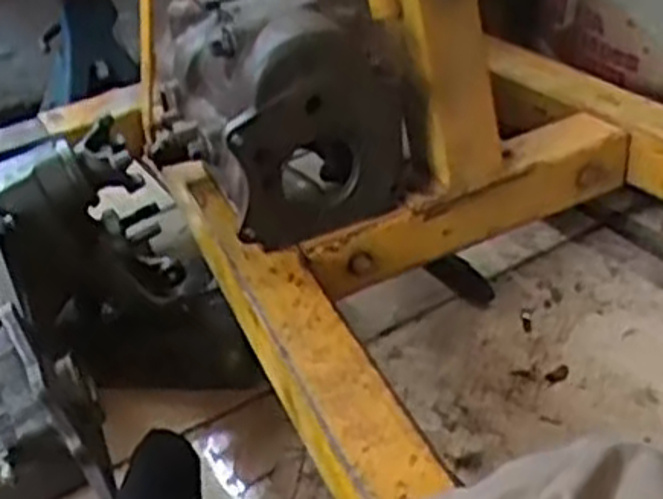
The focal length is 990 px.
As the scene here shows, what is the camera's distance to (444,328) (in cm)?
109.7

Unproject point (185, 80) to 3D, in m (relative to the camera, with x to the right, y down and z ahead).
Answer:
(-0.147, -0.171, 0.992)

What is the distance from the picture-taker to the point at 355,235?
972 mm

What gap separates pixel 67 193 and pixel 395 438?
1.343ft

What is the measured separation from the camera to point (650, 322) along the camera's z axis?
1.060m

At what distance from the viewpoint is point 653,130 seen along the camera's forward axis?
3.439ft

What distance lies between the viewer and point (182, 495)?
851mm

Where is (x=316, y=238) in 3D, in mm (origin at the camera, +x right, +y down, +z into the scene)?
(-15, -10, 957)

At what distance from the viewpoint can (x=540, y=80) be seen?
1.181 metres

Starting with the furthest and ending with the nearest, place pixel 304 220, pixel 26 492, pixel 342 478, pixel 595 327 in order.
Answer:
pixel 595 327
pixel 304 220
pixel 26 492
pixel 342 478

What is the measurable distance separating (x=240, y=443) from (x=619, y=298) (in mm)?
437

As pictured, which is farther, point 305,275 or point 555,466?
point 305,275

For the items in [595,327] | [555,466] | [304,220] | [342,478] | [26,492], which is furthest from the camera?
[595,327]

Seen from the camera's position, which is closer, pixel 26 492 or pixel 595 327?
pixel 26 492

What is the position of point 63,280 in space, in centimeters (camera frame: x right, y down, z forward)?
(-27.4, 3.1, 100.4)

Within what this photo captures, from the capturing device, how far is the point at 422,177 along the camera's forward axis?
1.012 metres

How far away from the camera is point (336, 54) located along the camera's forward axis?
2.829 ft

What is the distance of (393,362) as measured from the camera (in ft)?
3.472

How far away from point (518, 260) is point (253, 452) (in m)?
0.383

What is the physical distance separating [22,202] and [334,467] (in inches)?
15.80

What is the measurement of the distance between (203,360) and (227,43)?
335mm

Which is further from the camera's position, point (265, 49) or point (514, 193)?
point (514, 193)

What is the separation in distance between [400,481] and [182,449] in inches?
9.47
